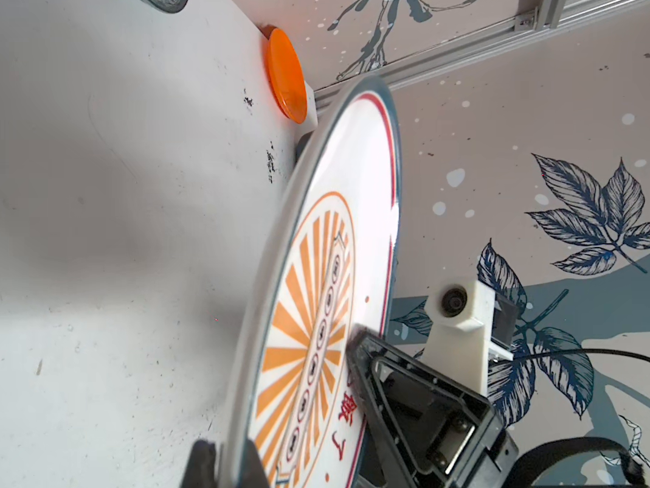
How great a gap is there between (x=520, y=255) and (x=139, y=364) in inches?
27.73

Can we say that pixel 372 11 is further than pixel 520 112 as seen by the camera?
No

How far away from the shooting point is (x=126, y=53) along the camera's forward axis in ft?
1.052

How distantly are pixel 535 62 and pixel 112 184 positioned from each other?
801mm

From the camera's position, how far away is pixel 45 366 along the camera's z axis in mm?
215

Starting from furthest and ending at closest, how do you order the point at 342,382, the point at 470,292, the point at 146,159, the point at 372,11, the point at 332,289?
the point at 372,11 > the point at 146,159 > the point at 470,292 > the point at 342,382 > the point at 332,289

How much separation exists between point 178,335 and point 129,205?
11.4cm

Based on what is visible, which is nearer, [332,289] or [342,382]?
[332,289]

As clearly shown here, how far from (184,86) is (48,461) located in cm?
33.8

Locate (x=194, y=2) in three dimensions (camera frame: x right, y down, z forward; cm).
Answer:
(-15.4, -26.8, 45.1)

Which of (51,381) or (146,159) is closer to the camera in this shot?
(51,381)

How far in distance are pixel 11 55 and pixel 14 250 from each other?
118 mm

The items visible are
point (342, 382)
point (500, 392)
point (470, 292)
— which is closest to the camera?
point (342, 382)

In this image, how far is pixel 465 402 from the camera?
23.8 centimetres

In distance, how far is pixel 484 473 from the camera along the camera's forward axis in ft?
0.786

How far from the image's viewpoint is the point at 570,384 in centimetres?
79.1

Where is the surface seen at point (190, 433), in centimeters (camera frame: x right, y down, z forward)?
(-11.5, 15.1, 33.9)

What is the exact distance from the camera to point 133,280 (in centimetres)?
29.5

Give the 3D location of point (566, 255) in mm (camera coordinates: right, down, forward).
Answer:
(378, 14, 800)

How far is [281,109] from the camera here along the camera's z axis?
0.681 meters

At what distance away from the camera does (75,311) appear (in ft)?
0.788

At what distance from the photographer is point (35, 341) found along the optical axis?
21.0 cm

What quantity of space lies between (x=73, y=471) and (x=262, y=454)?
17.4 centimetres
